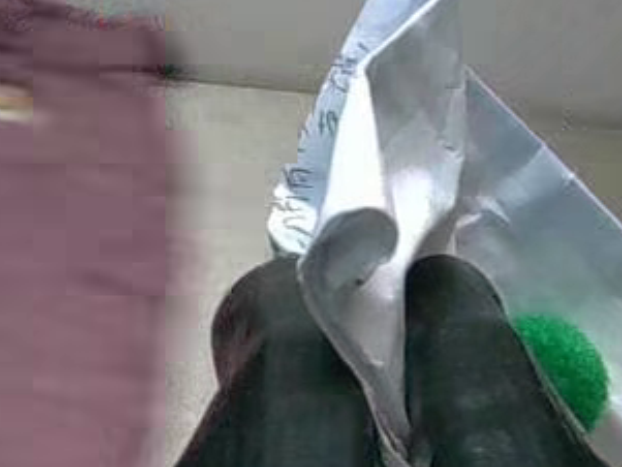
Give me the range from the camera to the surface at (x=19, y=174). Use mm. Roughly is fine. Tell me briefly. Around 924mm.
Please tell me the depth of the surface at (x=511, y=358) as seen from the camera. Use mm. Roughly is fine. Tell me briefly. Estimated at 70mm.
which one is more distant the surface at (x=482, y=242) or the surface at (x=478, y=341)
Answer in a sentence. That would be the surface at (x=482, y=242).
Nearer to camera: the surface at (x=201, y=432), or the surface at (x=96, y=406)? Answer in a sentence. The surface at (x=201, y=432) is the nearer one.
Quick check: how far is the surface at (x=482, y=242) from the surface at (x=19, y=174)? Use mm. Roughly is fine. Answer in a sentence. It comes to 882mm.
